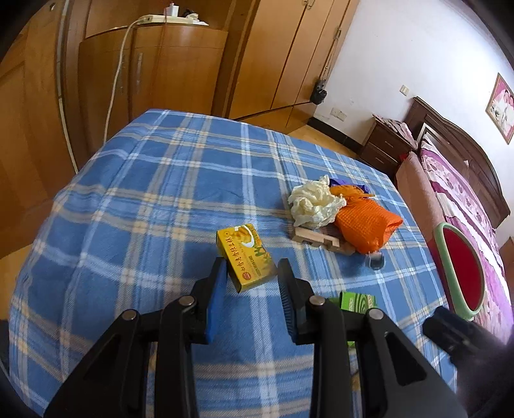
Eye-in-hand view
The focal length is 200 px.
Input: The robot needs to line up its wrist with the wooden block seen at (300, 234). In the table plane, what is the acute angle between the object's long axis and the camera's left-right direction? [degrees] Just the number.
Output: 7
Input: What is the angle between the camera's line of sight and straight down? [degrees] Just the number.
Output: 45
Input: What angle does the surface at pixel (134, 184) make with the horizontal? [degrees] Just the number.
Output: 0
